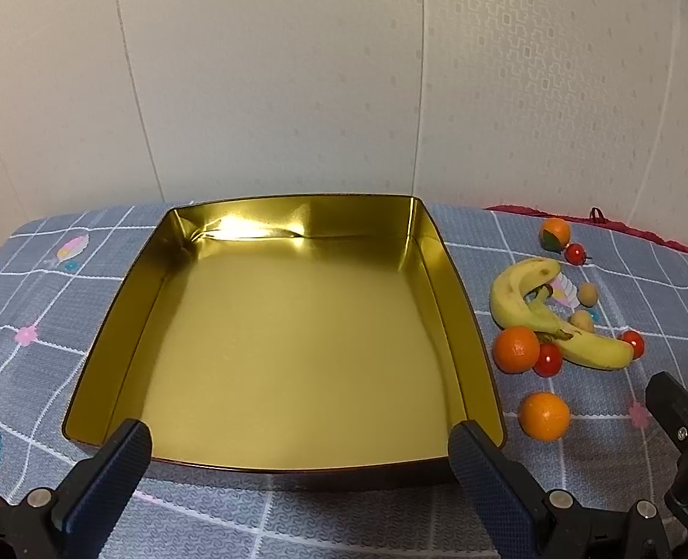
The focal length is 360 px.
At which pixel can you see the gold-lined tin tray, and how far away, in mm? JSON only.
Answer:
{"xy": [285, 353], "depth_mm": 280}

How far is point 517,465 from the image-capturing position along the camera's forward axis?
76 mm

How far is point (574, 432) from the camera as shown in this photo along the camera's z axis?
22.5 cm

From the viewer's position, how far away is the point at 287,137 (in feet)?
1.511

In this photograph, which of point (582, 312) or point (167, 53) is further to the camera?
point (167, 53)

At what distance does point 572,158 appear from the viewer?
0.430m

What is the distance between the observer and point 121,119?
431 mm

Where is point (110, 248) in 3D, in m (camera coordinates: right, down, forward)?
(-0.305, -0.048, 0.398)

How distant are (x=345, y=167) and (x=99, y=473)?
47.5 cm

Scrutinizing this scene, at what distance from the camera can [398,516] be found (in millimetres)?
185

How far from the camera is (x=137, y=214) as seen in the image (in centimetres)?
46.2

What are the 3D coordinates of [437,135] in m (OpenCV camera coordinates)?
(0.130, -0.195, 0.443)

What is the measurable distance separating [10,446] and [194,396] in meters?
0.189

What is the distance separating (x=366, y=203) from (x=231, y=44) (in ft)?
0.908

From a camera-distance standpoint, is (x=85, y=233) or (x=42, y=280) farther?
(x=85, y=233)

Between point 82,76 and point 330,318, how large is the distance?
525 mm

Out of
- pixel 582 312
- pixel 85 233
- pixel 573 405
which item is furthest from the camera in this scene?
pixel 85 233

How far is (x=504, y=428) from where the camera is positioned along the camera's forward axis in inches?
7.06
